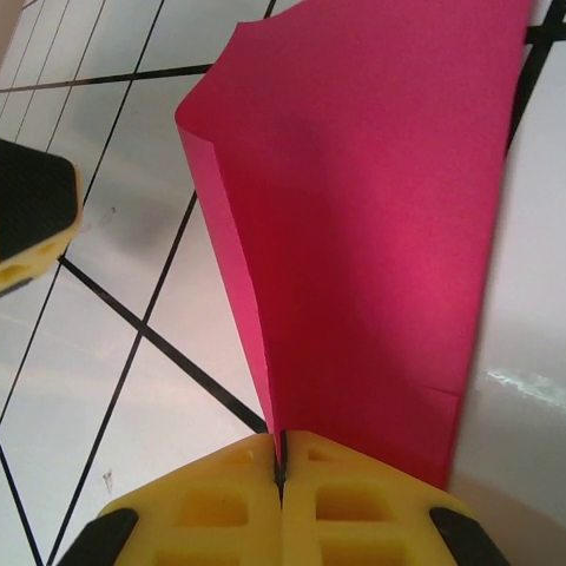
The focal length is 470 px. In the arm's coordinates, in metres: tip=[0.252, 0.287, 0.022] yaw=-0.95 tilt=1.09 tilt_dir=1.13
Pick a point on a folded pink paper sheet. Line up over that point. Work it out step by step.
Folded pink paper sheet: at (367, 212)
Spot straight below the gripper: (320, 462)
Error right in the image ≈ 0.022 m
Error up in the image ≈ 0.051 m
Image right, in the arm's axes = (cos(yaw), sin(yaw)) = (cos(-0.95), sin(-0.95)) = (0.582, -0.813)
Image up, in the arm's axes = (-sin(yaw), cos(yaw)) = (0.813, 0.582)
Move = error right · image right + error up · image up = 0.022 · (0.582, -0.813) + 0.051 · (0.813, 0.582) = (0.054, 0.012) m
Goal = tip + move = (0.252, 0.287) + (0.054, 0.012) = (0.306, 0.299) m
Length of the move = √(0.054² + 0.012²) = 0.055 m
Lined up already (within 0.02 m)? 0.055 ≥ 0.02, so no
